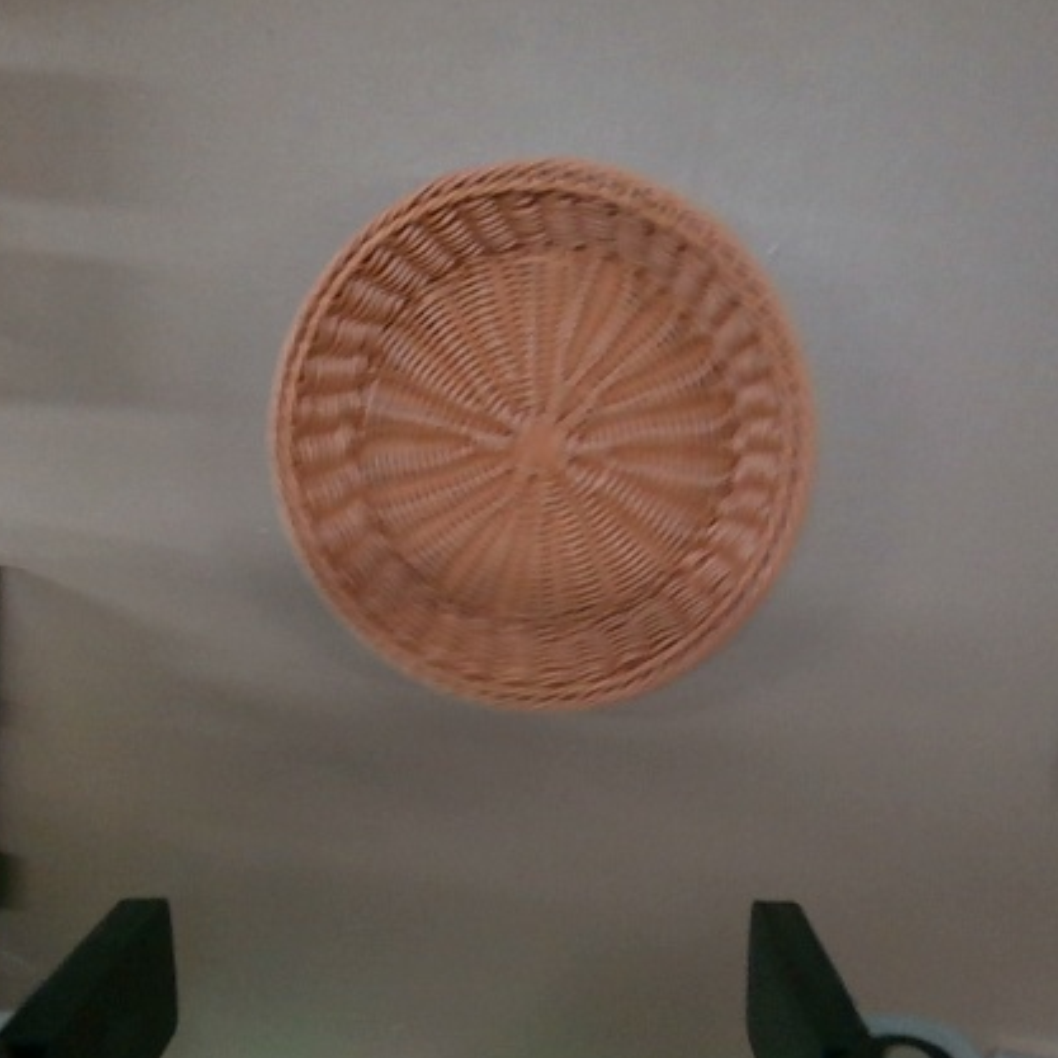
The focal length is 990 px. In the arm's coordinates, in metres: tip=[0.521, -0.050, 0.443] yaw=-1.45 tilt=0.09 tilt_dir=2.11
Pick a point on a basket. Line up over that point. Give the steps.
Basket: pixel (544, 397)
Going straight down, the gripper lands at: (576, 543)
Offset right in the image ≈ -0.018 m
Offset up in the image ≈ 0.086 m
Image right, in the arm's axes = (cos(yaw), sin(yaw)) = (cos(-1.45), sin(-1.45)) = (0.121, -0.993)
Image up, in the arm's axes = (-sin(yaw), cos(yaw)) = (0.993, 0.121)
Move = offset right × image right + offset up × image up = -0.018 × (0.121, -0.993) + 0.086 × (0.993, 0.121) = (0.083, 0.028) m
Goal = tip + move = (0.521, -0.050) + (0.083, 0.028) = (0.604, -0.022) m
Length of the move = √(0.083² + 0.028²) = 0.088 m
Lined up before the move (within 0.02 m)? 0.088 ≥ 0.02, so no
